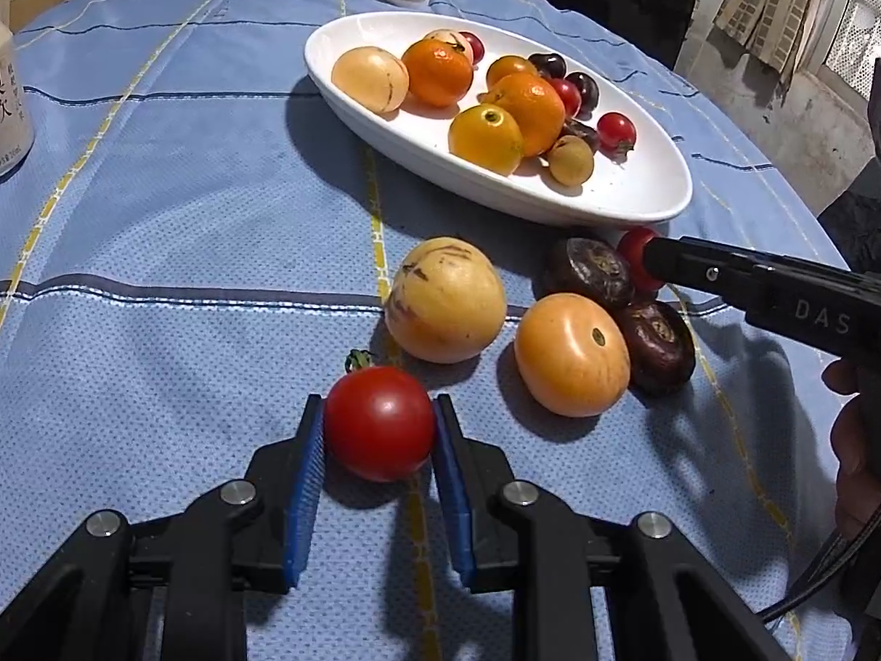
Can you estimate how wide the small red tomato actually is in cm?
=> 2.9
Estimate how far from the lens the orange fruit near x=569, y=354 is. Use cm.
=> 13.1
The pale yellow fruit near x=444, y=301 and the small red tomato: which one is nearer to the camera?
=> small red tomato
